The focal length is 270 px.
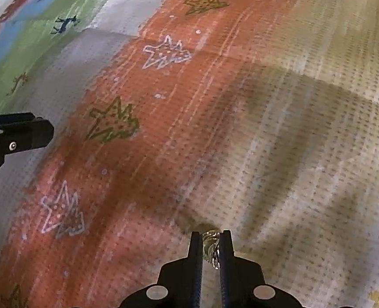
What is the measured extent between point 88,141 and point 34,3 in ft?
1.002

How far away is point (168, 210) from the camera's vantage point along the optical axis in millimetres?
143

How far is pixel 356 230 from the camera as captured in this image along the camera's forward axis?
116 mm

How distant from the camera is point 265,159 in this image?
0.143 m

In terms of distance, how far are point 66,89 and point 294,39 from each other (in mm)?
180

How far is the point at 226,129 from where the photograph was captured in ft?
0.511

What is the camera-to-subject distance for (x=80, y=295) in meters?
0.133

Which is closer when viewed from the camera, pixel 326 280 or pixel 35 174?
pixel 326 280

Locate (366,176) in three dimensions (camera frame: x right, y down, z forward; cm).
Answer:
(9.7, 1.0, 12.5)

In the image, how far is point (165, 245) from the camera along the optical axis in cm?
13.6

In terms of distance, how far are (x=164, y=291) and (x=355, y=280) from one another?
0.099 meters

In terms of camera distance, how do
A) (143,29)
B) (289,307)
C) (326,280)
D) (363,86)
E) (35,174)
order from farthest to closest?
(143,29) > (35,174) > (363,86) > (326,280) > (289,307)

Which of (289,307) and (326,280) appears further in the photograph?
(326,280)

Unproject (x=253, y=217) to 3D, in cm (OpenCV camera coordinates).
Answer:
(3.3, 3.2, 13.2)

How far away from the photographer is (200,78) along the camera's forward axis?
6.96 inches

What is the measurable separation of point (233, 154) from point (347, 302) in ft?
0.332

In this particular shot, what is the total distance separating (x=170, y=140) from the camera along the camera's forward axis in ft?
0.530

